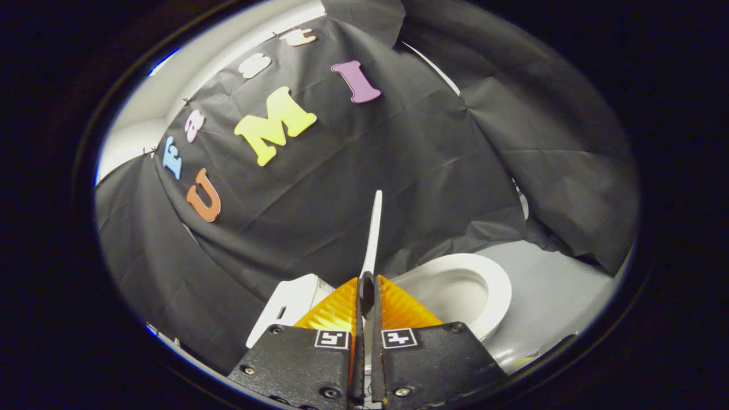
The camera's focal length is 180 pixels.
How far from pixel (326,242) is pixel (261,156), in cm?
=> around 66.7 cm
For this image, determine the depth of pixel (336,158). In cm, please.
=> around 86.3 cm
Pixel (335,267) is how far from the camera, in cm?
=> around 112.3 cm
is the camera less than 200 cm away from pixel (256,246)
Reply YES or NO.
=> YES
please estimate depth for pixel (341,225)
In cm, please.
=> around 100.8 cm
